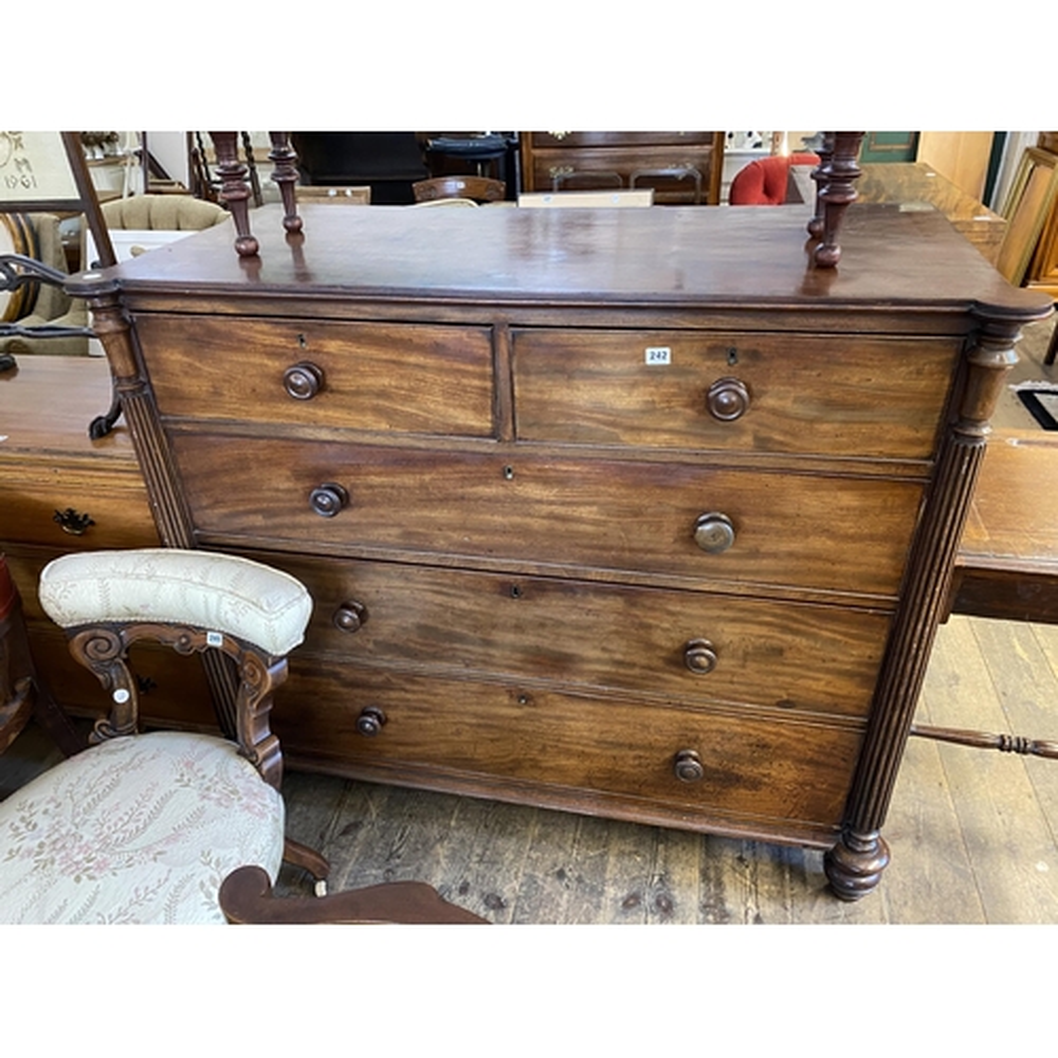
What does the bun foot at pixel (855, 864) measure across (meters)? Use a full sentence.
In reality, the bun foot at pixel (855, 864) is 0.1m wide.
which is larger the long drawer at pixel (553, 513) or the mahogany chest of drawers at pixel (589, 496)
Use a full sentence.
When the long drawer at pixel (553, 513) is compared to the mahogany chest of drawers at pixel (589, 496), the one with the greater longest dimension is the mahogany chest of drawers.
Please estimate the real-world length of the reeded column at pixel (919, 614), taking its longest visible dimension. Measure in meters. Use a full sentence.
The longest side of the reeded column at pixel (919, 614) is approximately 0.9m.
